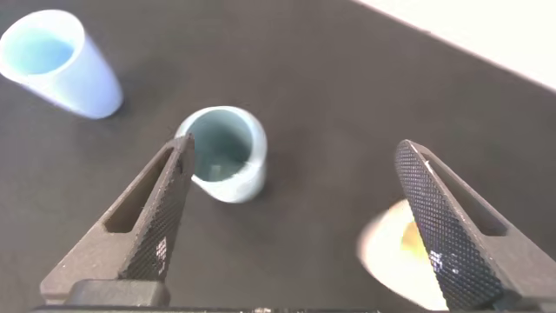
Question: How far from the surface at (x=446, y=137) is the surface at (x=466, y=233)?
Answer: I get 312mm.

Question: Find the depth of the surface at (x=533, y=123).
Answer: 363mm from the camera.

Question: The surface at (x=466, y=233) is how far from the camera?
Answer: The surface at (x=466, y=233) sits about 86mm away.

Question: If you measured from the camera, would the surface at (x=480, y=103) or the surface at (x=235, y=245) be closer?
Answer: The surface at (x=235, y=245) is in front.

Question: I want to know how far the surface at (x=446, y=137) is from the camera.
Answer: About 351mm.

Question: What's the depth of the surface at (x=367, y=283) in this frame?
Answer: It's roughly 297mm from the lens.

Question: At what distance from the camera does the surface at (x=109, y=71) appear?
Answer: The depth is 324mm.

